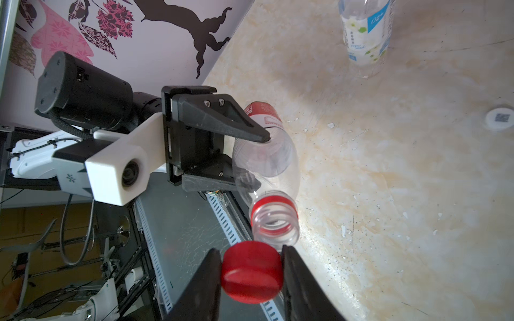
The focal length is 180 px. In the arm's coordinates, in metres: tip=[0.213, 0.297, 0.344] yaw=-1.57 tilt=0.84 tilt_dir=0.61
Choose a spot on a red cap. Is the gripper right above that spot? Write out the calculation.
Red cap: pixel (252, 276)
Where the gripper would land: (251, 256)
Offset right in the image ≈ 0.007 m
Offset up in the image ≈ -0.004 m
Image right, in the arm's axes = (cos(yaw), sin(yaw)) = (cos(-1.57), sin(-1.57)) = (0.001, -1.000)
Image up, in the arm's axes = (-sin(yaw), cos(yaw)) = (1.000, 0.001)
Move = offset right × image right + offset up × image up = 0.007 × (0.001, -1.000) + (-0.004) × (1.000, 0.001) = (-0.004, -0.007) m
Goal = tip + move = (0.213, 0.297) + (-0.004, -0.007) = (0.209, 0.290) m
Distance to move = √((-0.004)² + (-0.007)²) = 0.008 m
Lined up (within 0.02 m)? 0.008 < 0.02, so yes
